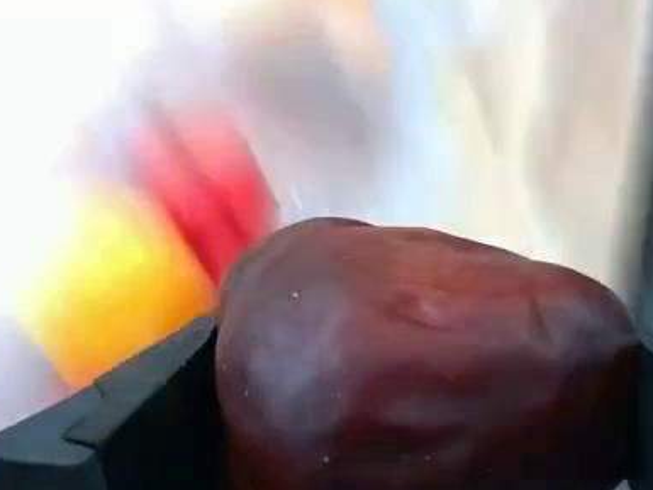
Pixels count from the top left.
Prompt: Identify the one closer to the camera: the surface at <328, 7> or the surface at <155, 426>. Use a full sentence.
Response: In the comparison between the surface at <328, 7> and the surface at <155, 426>, the closer to the camera is the surface at <155, 426>.

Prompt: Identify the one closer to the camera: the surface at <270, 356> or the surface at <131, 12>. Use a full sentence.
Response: In the comparison between the surface at <270, 356> and the surface at <131, 12>, the closer to the camera is the surface at <270, 356>.

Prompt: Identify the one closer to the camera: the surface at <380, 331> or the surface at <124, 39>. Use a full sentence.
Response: In the comparison between the surface at <380, 331> and the surface at <124, 39>, the closer to the camera is the surface at <380, 331>.

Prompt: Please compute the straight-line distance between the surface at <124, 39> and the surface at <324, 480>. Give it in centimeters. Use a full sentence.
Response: The 3D distance between the surface at <124, 39> and the surface at <324, 480> comes to 40.9 cm.

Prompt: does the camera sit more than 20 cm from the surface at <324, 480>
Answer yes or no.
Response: No

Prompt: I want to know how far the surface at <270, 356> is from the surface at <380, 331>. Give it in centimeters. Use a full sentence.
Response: The surface at <270, 356> and the surface at <380, 331> are 1.5 cm apart.

